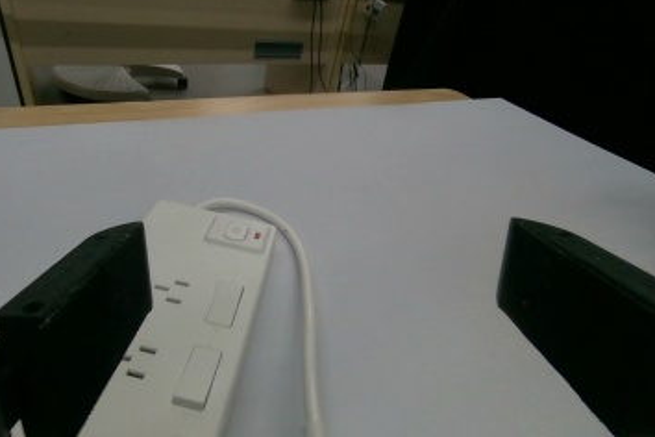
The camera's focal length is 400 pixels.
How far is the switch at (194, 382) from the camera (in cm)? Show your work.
Real span ~ 2.7 cm
Opposite edges: (187, 406), (206, 348)
Span in pixels = sqrt((206 - 187)**2 + (406 - 348)**2) = 61 px
Distance from the camera = focal length * real span / span in pixels = 400 * 2.7 / 61 = 17.7 cm
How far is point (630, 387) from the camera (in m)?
0.064
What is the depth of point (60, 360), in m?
0.065
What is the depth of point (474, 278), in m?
0.302
